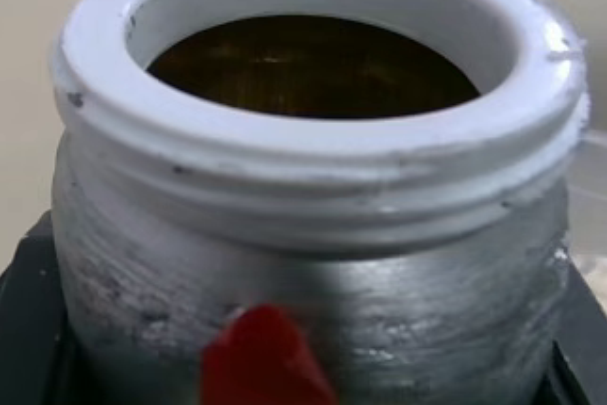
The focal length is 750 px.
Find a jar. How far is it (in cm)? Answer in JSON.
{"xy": [393, 213], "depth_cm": 5.1}
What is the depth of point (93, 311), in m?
0.061
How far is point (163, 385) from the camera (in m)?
0.060
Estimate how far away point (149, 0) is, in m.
0.064
